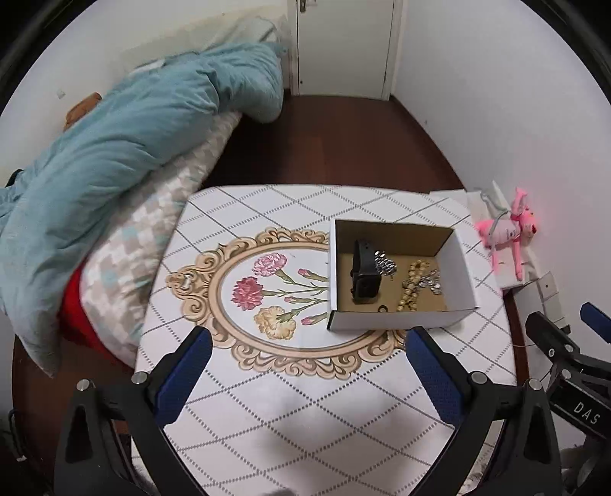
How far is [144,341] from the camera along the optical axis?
26.2 cm

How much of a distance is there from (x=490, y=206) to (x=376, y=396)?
869mm

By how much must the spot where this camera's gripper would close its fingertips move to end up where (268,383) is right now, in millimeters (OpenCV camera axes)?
(-46, 111, 115)

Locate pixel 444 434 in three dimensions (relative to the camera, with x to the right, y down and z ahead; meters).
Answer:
(0.175, 0.224, 0.197)

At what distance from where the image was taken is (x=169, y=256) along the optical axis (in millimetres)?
337

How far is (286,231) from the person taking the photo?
0.363 metres

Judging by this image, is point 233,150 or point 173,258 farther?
point 233,150

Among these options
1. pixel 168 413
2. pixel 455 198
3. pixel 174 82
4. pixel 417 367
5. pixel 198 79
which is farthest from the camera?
pixel 455 198

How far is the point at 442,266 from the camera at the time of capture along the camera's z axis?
0.310 meters

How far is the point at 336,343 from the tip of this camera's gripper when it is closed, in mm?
161

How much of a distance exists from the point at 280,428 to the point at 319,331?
130 millimetres

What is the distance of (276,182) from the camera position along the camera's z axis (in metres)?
1.084

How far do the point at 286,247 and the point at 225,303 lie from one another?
12.1cm

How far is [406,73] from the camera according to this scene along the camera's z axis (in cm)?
134.2

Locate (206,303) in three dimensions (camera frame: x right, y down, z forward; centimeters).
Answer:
(-14.0, 6.0, 29.8)

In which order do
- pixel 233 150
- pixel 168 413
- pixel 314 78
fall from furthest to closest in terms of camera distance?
pixel 314 78 > pixel 233 150 > pixel 168 413

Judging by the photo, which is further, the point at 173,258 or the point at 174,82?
the point at 174,82

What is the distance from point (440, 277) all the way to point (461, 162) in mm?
1060

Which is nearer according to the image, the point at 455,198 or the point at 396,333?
the point at 396,333

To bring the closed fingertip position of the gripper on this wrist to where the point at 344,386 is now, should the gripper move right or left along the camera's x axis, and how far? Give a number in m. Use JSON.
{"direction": "right", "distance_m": 0.043}

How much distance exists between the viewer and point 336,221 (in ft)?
0.931

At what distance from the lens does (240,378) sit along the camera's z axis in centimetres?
24.7

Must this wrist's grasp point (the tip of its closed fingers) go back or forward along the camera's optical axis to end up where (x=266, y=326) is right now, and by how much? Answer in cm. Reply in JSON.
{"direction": "forward", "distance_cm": 15.3}

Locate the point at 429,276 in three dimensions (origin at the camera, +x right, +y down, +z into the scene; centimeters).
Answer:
(18.2, 2.6, 31.6)

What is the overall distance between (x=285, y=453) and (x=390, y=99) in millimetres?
2505

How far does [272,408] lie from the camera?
230 mm

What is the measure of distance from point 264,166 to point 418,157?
0.940 m
